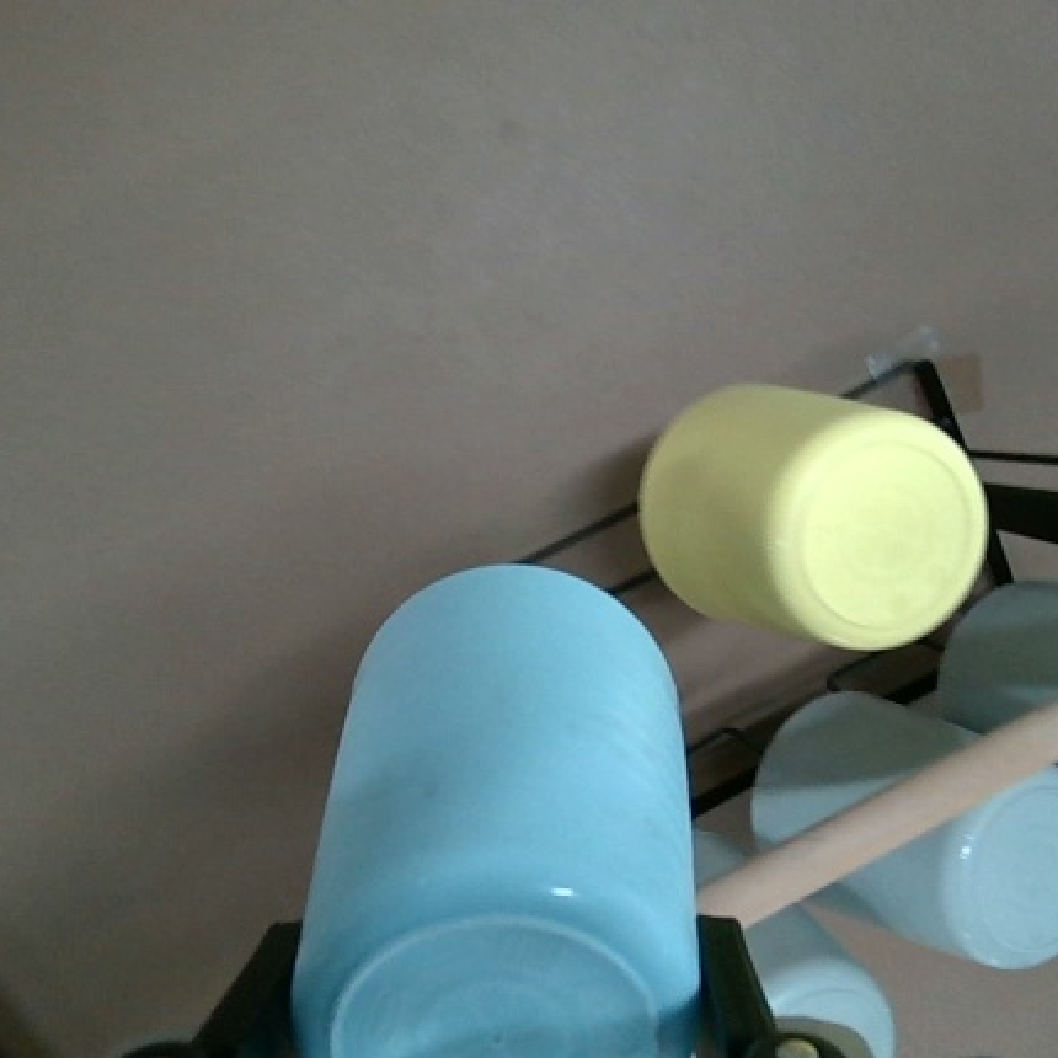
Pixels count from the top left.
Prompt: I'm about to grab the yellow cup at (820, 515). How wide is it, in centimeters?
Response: about 6.0 cm

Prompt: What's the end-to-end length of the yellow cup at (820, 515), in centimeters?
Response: about 10.0 cm

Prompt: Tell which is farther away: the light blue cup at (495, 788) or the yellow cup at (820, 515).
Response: the yellow cup

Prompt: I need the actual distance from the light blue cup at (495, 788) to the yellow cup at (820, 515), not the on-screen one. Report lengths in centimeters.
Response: about 11.7 cm

